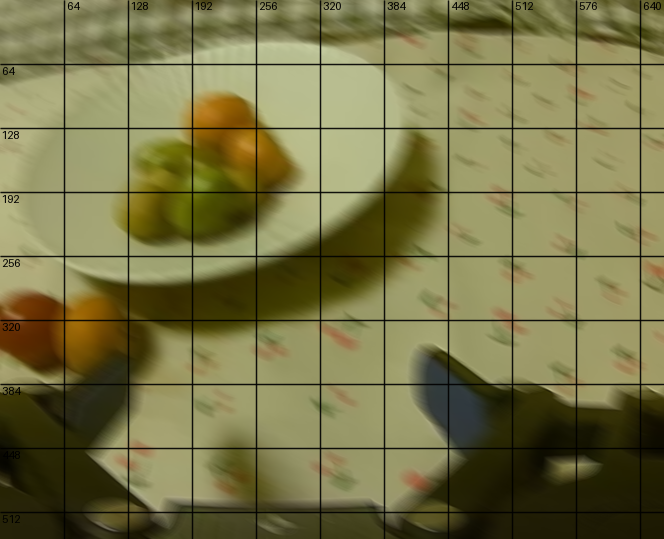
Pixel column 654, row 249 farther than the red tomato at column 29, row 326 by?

0.033 meters

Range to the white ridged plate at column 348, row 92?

0.298 meters

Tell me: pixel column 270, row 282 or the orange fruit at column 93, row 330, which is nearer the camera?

the orange fruit at column 93, row 330

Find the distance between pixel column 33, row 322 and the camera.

0.208 meters

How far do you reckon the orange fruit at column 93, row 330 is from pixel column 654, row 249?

0.267 meters

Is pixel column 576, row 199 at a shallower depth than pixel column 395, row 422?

no

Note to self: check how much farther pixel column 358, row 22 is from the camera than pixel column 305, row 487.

0.199 meters

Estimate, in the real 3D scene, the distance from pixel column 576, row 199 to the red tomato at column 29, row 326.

0.278 meters

